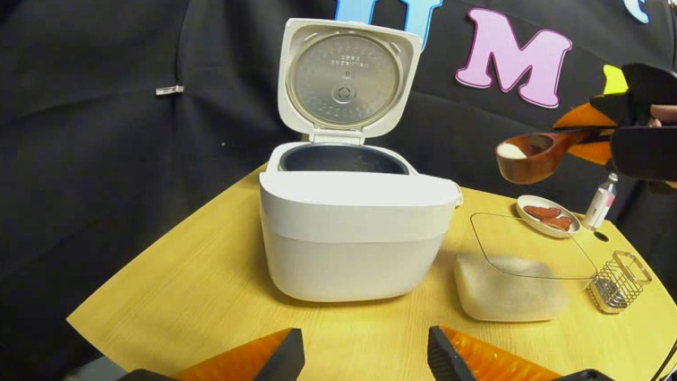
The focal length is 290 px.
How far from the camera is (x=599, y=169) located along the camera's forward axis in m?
0.676

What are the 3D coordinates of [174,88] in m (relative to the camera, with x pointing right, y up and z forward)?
(-0.550, 0.385, 0.779)

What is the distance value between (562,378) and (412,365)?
0.260 meters

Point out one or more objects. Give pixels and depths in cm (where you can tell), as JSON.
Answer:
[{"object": "spoon", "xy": [535, 154]}, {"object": "cooker", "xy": [352, 233], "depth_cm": 28.5}]

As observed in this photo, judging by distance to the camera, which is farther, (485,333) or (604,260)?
(604,260)

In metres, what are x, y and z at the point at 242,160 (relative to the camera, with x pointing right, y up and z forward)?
(-0.341, 0.120, 0.967)

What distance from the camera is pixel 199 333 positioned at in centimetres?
28.0

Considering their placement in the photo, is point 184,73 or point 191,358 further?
point 184,73

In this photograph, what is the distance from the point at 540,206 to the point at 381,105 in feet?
1.919

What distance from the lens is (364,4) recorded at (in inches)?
26.75

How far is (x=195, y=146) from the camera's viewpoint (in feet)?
2.970

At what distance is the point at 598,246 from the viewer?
20.66 inches

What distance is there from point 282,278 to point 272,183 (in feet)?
0.434

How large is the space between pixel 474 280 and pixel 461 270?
0.039 meters

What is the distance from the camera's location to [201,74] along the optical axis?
0.808 m

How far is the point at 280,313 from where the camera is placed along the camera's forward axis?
333mm

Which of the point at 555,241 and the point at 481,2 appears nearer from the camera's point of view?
the point at 555,241

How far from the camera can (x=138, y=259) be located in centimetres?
38.1
